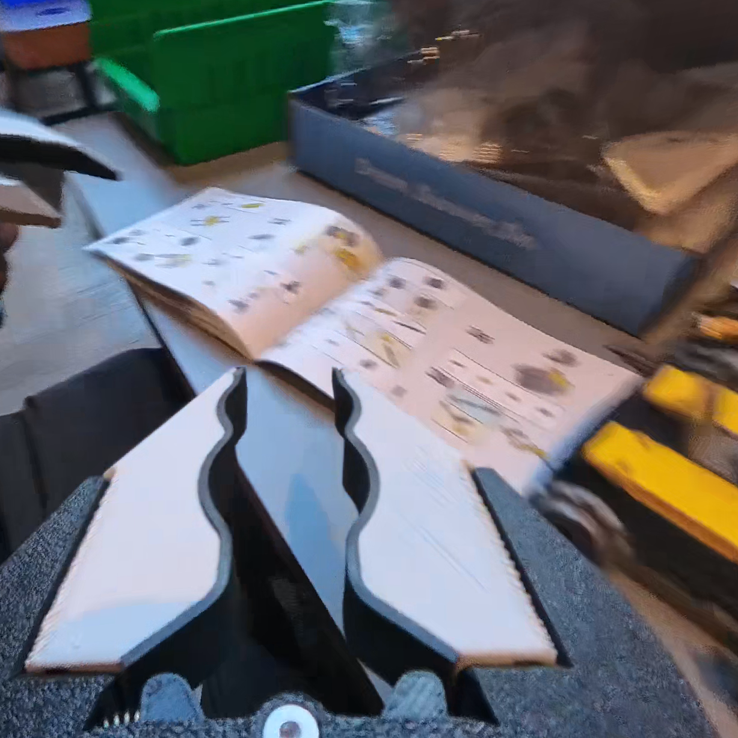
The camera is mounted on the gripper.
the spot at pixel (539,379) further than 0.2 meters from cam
Yes
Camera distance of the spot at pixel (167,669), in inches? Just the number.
2.3
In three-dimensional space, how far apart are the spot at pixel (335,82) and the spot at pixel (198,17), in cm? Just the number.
28.9
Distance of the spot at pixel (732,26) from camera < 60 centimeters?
Yes
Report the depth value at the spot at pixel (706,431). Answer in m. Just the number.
0.208
